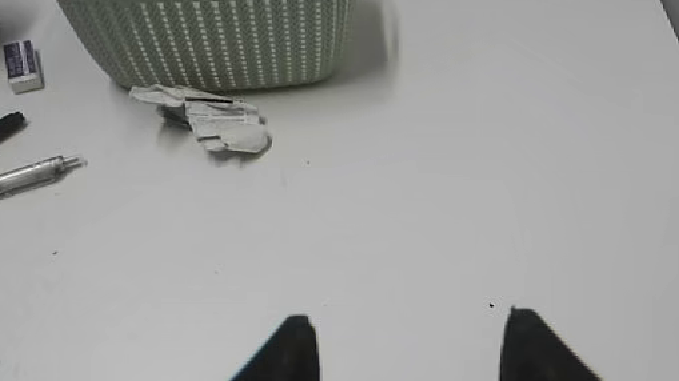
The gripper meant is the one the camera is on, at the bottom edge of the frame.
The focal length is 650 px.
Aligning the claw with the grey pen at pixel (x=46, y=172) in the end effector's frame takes 23.1 centimeters left and 6.9 centimeters down.
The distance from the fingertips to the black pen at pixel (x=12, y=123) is 43.9 centimeters.
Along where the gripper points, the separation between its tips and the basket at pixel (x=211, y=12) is 34.6 centimeters.
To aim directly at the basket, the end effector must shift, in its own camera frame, up.
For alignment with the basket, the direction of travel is left.
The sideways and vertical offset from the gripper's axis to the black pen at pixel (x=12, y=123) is 26.6 centimeters left and 4.6 centimeters down.
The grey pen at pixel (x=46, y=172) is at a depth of 42.4 centimeters.
